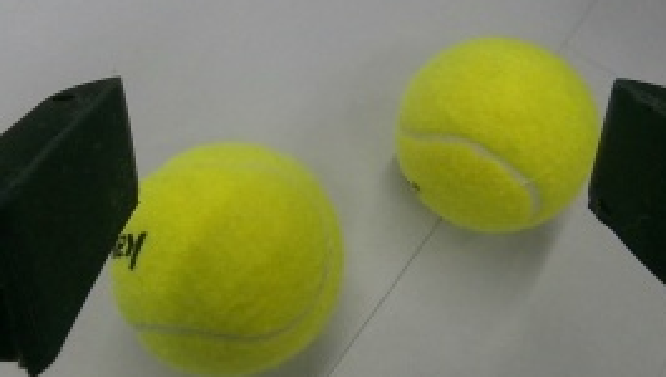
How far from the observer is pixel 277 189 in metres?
0.14

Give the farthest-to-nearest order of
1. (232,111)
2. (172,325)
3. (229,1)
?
(229,1), (232,111), (172,325)

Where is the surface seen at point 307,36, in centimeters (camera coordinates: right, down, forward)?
(-1.1, -6.8, 24.0)

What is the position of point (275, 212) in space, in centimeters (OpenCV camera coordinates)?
(-1.5, 0.6, 13.8)

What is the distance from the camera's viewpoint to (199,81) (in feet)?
0.73

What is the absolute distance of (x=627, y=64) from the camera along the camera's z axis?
0.835 feet

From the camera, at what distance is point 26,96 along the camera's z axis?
0.698 feet

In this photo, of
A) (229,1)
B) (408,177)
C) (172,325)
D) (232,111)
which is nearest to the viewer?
(172,325)

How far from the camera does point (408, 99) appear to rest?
7.17 inches

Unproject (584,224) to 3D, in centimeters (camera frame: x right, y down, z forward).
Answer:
(9.9, 1.4, 21.6)

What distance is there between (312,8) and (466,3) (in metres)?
0.07

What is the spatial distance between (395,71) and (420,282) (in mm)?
93

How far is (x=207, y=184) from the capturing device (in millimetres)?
138

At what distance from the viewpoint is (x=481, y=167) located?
0.535 ft

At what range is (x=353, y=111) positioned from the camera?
0.23 metres

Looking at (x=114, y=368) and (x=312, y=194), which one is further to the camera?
(x=114, y=368)

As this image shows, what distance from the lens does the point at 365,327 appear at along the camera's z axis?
19.0 cm

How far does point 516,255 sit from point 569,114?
0.214ft

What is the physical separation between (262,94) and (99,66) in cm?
6.9

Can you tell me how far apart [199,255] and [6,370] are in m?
0.09

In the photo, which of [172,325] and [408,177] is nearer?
[172,325]

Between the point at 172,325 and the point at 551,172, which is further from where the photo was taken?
the point at 551,172
